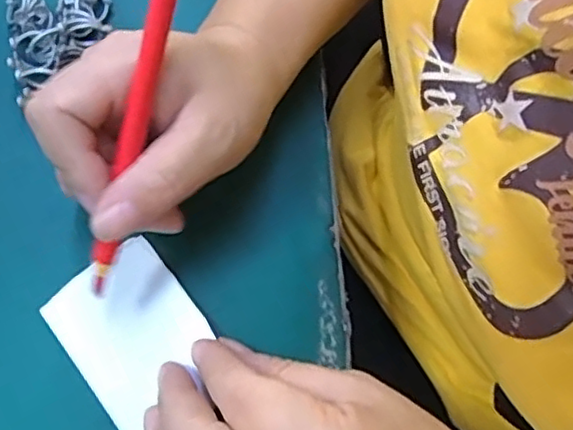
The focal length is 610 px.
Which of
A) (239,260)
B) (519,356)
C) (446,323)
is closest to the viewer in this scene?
(519,356)

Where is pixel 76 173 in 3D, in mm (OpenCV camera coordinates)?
(-73, -14, 203)

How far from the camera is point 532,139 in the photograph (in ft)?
0.686

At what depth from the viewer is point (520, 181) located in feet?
0.688

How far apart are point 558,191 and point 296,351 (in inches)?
4.63

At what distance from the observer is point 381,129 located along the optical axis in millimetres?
359

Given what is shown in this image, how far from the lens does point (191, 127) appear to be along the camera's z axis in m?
0.216

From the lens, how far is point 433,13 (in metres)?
0.231

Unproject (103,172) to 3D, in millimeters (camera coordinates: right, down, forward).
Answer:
(-64, -15, 207)

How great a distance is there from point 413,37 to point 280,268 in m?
0.110

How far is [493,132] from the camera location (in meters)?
0.221

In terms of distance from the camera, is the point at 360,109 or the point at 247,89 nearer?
the point at 247,89

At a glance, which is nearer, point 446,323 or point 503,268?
point 503,268

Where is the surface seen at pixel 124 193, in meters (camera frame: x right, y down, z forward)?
(-0.056, -0.007, 0.204)

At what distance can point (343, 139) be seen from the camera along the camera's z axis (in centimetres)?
38.2

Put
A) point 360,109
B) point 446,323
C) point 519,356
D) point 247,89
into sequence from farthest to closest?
point 360,109, point 446,323, point 247,89, point 519,356

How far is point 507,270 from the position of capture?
21.1 centimetres

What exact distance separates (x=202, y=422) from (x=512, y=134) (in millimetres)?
139

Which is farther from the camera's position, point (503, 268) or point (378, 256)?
point (378, 256)

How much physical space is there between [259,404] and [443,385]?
0.648 ft

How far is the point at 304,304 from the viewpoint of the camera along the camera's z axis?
0.270m

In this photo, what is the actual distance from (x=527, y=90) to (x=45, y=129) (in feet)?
0.520

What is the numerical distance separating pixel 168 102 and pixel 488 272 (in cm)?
12.1
